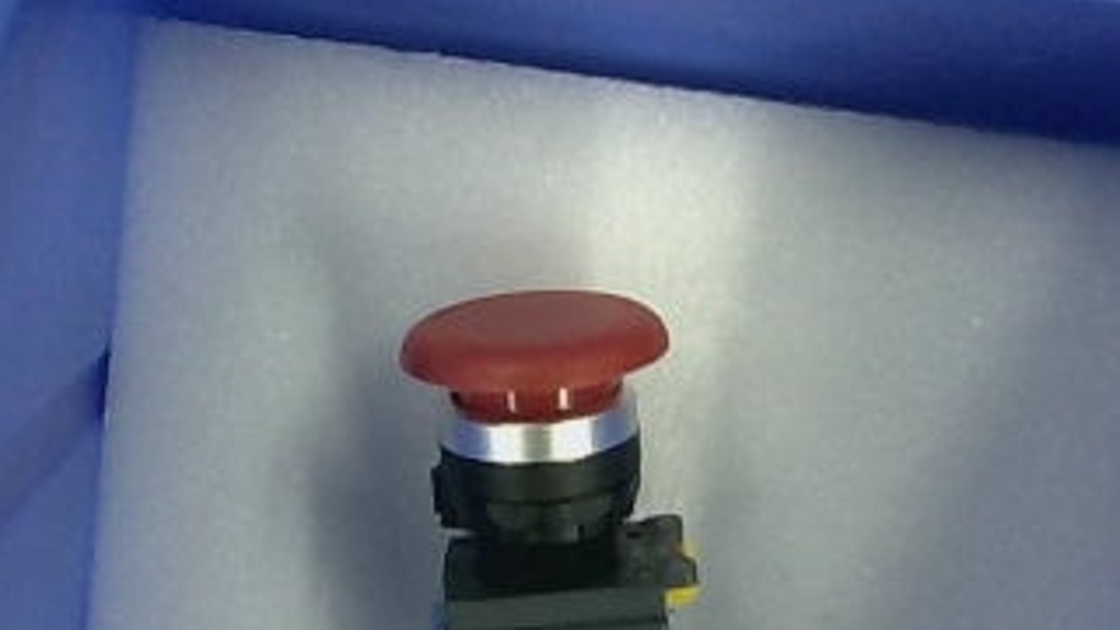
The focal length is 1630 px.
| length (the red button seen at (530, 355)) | 36 mm |
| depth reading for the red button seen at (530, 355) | 223 mm |
